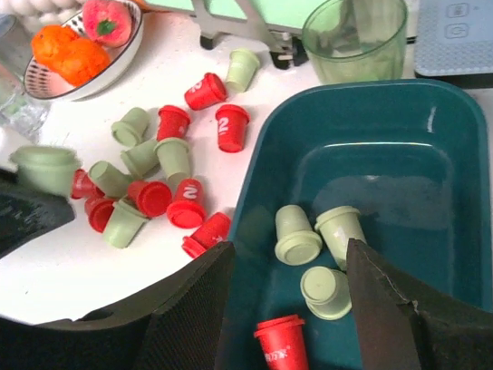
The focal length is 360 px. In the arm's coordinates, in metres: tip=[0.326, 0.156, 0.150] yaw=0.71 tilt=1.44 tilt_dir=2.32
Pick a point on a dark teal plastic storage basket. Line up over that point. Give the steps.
Dark teal plastic storage basket: at (394, 149)
Spot straight below the gripper: (343, 326)
Gap right in the image ≈ 0.060 m
Gap up in the image ≈ 0.145 m
Image right, in the arm's axes = (cos(yaw), sin(yaw)) = (cos(0.71), sin(0.71)) = (0.758, 0.652)
Image up, in the arm's axes = (-sin(yaw), cos(yaw)) = (-0.652, 0.758)
Move = gap right · image right + gap up · image up = 0.060 · (0.758, 0.652) + 0.145 · (-0.652, 0.758) = (-0.049, 0.149) m
New position = tip + move = (0.326, 0.156) + (-0.049, 0.149) = (0.277, 0.305) m
Distance to move = √((-0.049)² + 0.149²) = 0.157 m
Already lined up (within 0.02 m)? 0.157 ≥ 0.02, so no
